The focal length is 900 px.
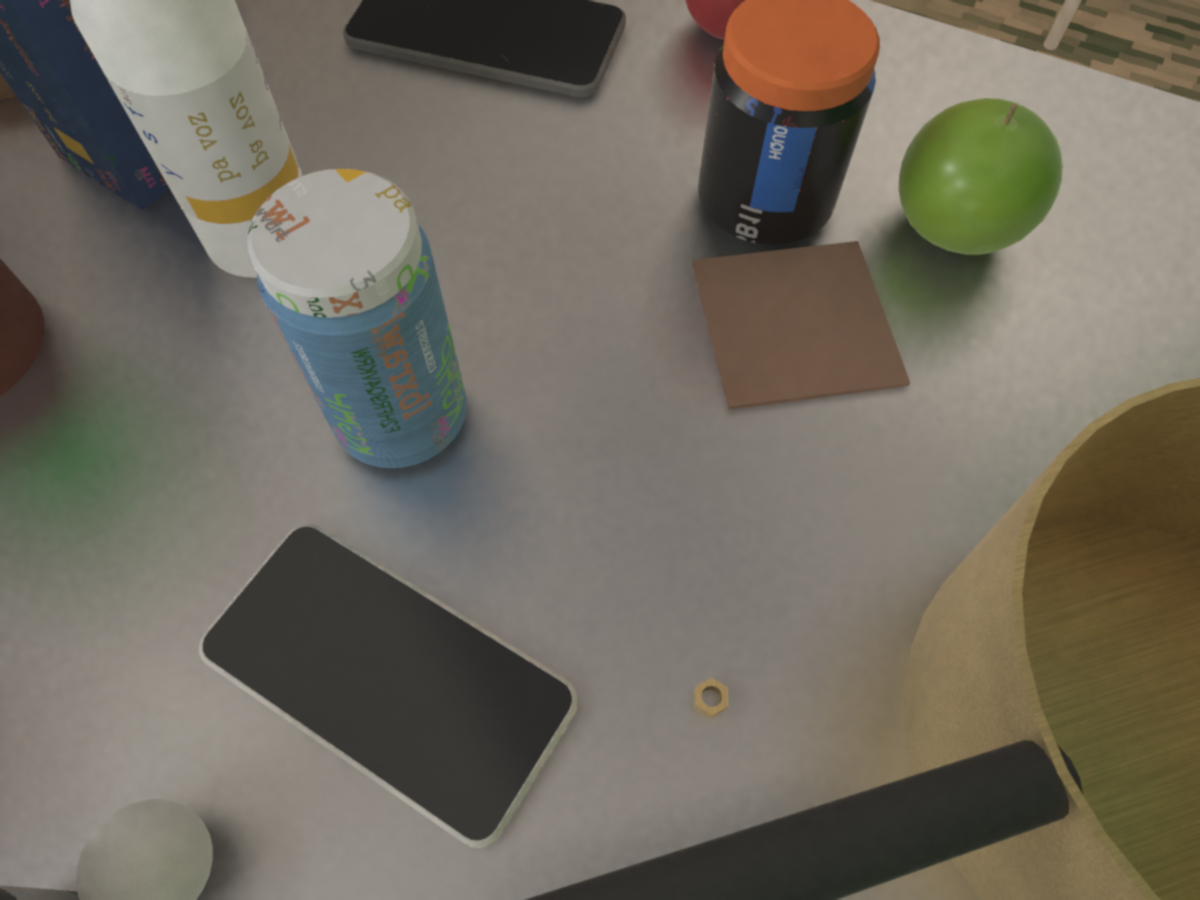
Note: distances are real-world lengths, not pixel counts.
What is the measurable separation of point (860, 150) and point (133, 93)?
1.203 feet

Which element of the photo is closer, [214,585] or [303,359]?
[303,359]

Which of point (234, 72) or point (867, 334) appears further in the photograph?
point (867, 334)

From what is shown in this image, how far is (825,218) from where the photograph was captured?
0.470 m

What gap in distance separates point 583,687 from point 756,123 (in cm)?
25.9

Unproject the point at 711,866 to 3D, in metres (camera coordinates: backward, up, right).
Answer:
(-0.217, -0.100, 0.027)

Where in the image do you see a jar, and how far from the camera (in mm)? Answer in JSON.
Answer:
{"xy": [785, 116], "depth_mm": 401}

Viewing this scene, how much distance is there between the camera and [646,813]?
0.346m

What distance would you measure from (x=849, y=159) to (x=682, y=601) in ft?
0.758

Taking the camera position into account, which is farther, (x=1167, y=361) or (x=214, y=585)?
(x=1167, y=361)

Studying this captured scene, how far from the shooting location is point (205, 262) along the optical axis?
47.1 centimetres

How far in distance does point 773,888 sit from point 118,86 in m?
0.378

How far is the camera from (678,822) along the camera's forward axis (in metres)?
0.345

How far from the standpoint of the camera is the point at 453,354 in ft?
1.259

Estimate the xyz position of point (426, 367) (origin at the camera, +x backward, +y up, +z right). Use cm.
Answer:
(-35.8, 3.3, -6.9)

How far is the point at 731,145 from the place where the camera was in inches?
16.85

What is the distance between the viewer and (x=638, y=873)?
21.6 centimetres

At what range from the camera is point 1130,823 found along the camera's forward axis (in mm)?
342
